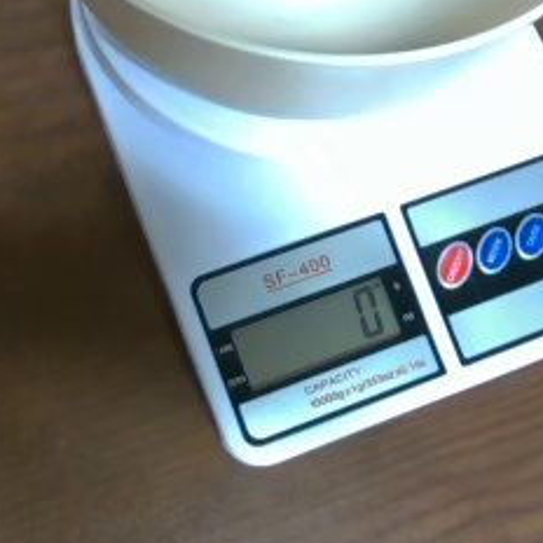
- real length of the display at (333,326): 2.0in
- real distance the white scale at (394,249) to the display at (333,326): 1.3in
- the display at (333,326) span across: 0.8in
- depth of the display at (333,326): 9.4in
